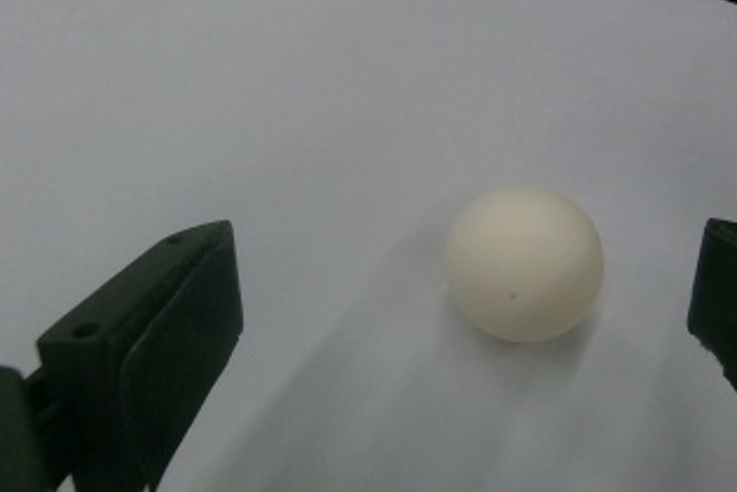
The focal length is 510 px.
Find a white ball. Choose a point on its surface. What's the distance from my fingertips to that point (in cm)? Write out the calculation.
Where the fingertips would meet: pixel (455, 244), depth ≈ 11.4 cm
White ball: pixel (522, 244), depth ≈ 11.7 cm
Ahead = object depth - fingertip depth = 11.7 - 11.4 = 0.3 cm
Right of the fingertips ≈ 1.6 cm
Down from the fingertips ≈ 0.0 cm
Total distance = √(ahead² + right² + down²) = √(0.3² + 1.6² + 0.0²) = 1.6 cm
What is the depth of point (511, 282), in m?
0.116
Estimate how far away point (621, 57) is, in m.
0.255
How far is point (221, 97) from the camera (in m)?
0.199
